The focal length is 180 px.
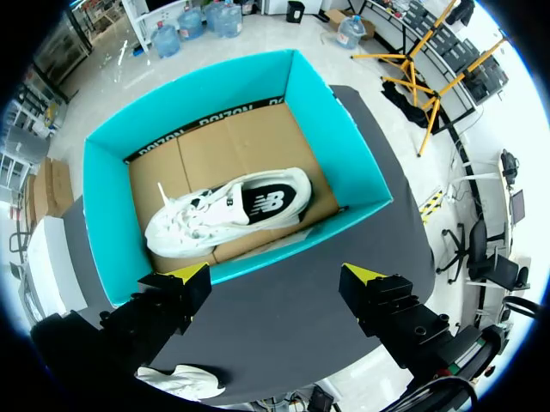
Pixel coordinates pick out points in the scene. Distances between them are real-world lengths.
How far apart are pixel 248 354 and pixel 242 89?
0.537 metres

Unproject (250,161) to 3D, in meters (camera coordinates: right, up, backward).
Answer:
(-0.050, 0.078, -0.343)

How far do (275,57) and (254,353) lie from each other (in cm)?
56.9

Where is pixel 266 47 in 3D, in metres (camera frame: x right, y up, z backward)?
(-0.100, 1.590, -1.367)

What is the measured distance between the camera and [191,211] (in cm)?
23.5

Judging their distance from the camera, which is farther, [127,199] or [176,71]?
[176,71]

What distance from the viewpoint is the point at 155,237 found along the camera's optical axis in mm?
244

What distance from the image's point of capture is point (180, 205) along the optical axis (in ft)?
0.782

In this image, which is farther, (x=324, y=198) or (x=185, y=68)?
(x=185, y=68)

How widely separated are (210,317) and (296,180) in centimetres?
30.9

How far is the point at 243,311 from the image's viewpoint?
0.304 metres

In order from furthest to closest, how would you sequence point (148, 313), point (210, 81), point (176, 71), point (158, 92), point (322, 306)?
point (176, 71), point (322, 306), point (210, 81), point (158, 92), point (148, 313)

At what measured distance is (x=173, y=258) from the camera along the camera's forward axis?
29.6 cm

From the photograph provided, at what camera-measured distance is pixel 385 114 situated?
136.5 cm

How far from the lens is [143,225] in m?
0.298

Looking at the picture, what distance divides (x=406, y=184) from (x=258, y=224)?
39.6cm

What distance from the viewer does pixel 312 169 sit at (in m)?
0.351

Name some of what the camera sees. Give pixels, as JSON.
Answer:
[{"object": "teal shoebox", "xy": [107, 150]}]
